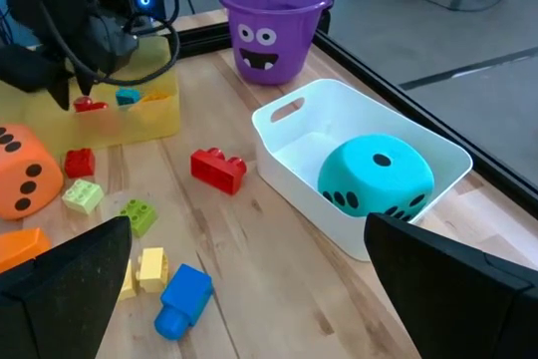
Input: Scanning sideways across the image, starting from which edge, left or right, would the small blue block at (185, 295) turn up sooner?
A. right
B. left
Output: B
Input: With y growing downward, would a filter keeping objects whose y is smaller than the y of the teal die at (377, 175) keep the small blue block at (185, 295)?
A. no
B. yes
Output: A
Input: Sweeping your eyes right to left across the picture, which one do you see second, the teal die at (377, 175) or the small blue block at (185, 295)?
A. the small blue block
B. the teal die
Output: A
